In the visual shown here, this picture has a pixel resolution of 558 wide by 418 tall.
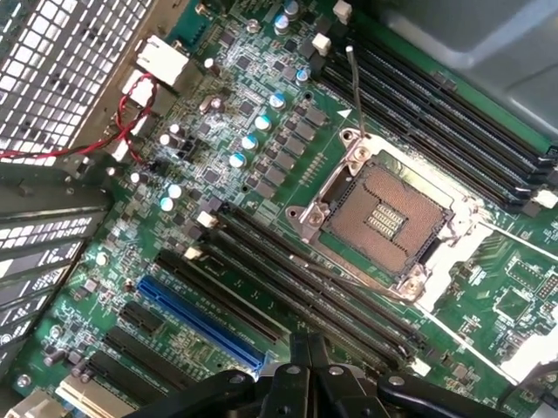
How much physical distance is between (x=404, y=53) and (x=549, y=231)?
0.442 feet

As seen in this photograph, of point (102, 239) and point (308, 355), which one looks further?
point (102, 239)

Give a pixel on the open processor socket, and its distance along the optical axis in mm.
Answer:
(384, 214), 205 mm

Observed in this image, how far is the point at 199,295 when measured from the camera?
21.6 centimetres

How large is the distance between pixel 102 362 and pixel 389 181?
209 millimetres

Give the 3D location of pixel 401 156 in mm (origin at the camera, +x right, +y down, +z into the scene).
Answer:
(72, -33, 201)

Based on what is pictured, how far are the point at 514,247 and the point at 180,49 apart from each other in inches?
9.07

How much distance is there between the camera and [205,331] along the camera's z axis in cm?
20.6

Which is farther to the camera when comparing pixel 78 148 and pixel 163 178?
pixel 163 178

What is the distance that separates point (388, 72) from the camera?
19.6 centimetres

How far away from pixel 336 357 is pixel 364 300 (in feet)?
0.13

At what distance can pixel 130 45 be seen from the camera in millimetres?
171

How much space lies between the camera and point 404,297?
0.20 meters

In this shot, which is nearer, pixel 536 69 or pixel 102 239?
pixel 536 69

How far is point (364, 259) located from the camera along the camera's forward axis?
0.21 m

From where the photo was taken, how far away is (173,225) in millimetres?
214

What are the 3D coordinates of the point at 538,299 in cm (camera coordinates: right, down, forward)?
(15.6, 5.2, 20.3)

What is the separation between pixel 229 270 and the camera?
20.1 centimetres
